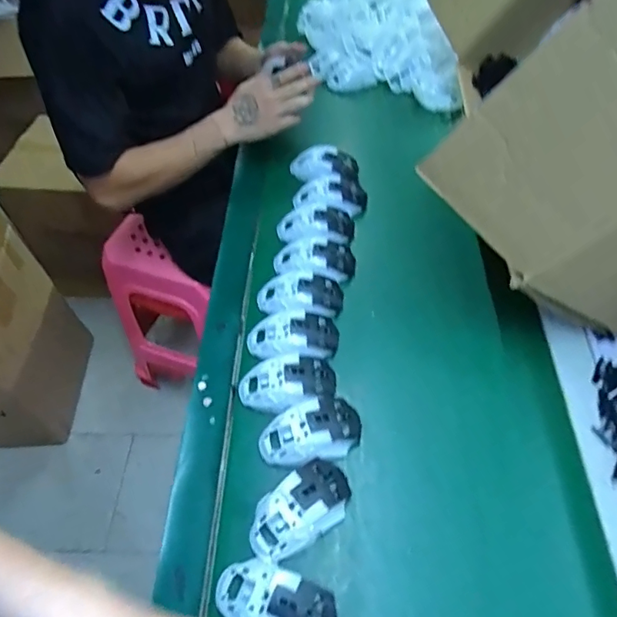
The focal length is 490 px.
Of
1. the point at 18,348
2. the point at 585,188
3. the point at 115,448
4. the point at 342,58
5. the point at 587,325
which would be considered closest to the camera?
the point at 585,188

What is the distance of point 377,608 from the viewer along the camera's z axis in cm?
47.6

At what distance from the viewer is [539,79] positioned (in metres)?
0.422

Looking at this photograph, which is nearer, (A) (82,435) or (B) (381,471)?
(B) (381,471)

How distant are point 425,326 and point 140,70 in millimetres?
599

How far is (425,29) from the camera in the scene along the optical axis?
98.0 cm

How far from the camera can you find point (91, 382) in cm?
154.2

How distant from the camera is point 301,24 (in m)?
1.065

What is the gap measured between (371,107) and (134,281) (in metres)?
0.631

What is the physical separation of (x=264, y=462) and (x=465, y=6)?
32.72 inches

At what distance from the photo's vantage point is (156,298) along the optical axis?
3.683 ft

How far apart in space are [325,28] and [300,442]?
35.53 inches

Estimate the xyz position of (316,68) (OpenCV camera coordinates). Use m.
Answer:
(0.016, -0.484, 0.993)

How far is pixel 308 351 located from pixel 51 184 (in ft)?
3.881

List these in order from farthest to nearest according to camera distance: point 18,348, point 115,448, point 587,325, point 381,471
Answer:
point 115,448 → point 18,348 → point 587,325 → point 381,471

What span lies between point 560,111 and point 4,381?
1.204m

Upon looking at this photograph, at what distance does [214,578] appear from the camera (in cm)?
49.0

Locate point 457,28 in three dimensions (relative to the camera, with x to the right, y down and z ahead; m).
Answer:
(0.267, -0.504, 0.885)

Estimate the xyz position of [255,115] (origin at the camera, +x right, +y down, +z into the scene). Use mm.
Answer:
(-83, -302, 769)

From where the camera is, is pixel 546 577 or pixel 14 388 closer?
pixel 546 577

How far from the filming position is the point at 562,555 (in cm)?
49.0

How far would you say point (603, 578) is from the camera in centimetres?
47.8

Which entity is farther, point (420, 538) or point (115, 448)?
point (115, 448)
